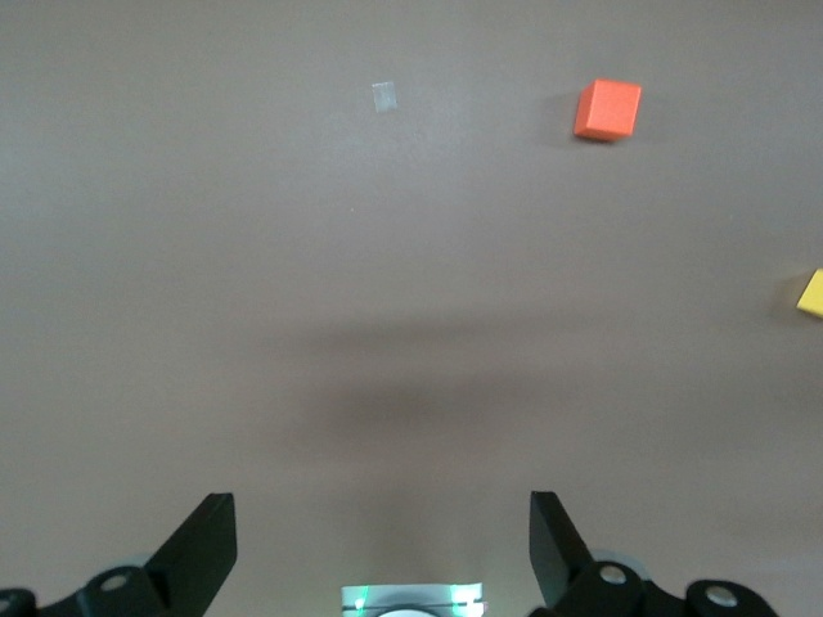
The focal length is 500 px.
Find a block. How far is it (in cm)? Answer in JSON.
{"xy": [607, 109], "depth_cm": 52.1}
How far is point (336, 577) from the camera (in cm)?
69.2
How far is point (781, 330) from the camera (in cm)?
61.0
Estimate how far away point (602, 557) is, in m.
0.680
